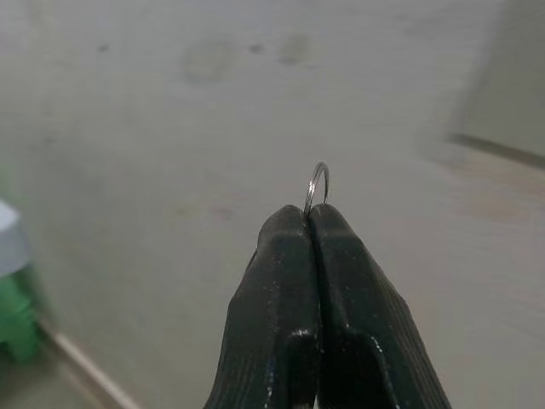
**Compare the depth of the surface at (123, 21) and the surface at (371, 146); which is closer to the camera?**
the surface at (371, 146)

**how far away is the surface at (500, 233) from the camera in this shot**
8.7 inches

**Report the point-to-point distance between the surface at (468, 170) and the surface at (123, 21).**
14.0 inches

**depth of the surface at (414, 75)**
8.8 inches

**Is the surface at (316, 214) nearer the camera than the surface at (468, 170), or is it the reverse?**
the surface at (316, 214)

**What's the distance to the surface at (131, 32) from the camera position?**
14.1 inches

